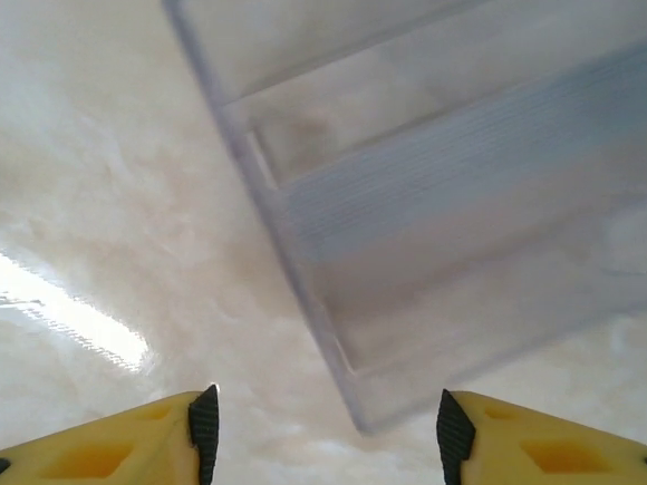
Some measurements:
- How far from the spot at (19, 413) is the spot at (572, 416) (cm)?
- About 20.6 cm.
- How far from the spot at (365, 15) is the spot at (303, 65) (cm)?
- About 2.2 cm.
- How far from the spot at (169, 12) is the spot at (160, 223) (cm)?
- About 5.8 cm.
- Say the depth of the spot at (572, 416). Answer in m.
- About 0.179 m.
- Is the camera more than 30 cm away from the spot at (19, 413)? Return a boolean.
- False
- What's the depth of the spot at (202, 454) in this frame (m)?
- About 0.087 m.
